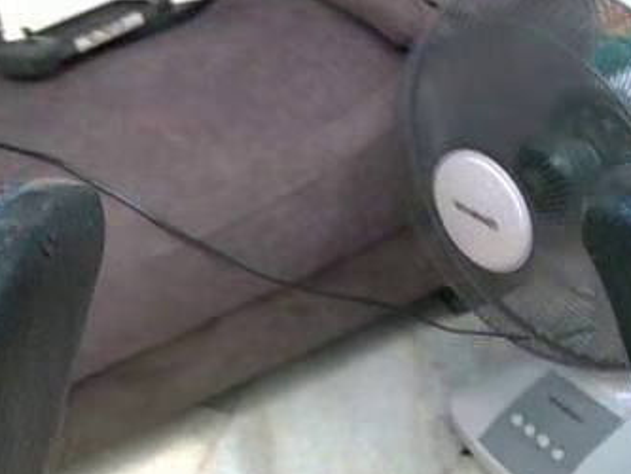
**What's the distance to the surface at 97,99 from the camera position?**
75.9cm

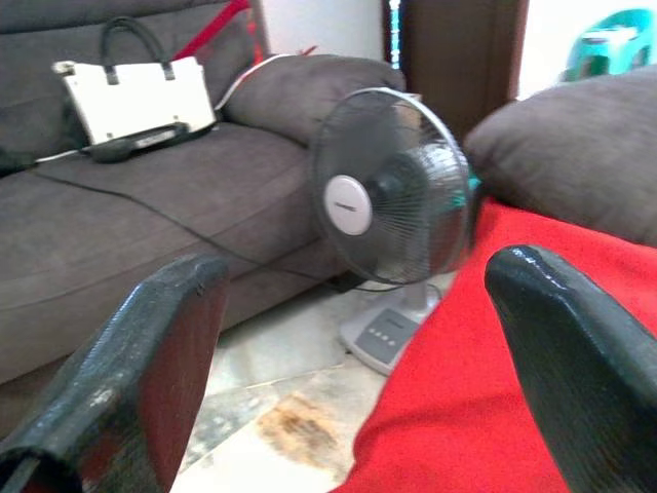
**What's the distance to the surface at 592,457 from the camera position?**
6.6cm

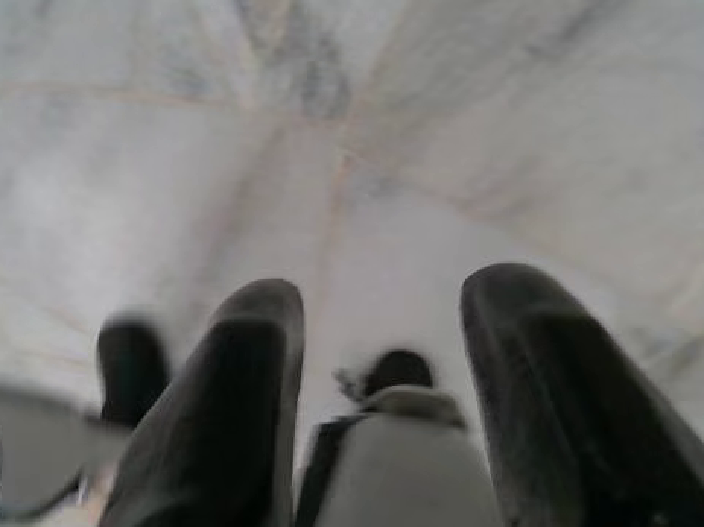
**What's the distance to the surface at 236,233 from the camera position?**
63.4cm

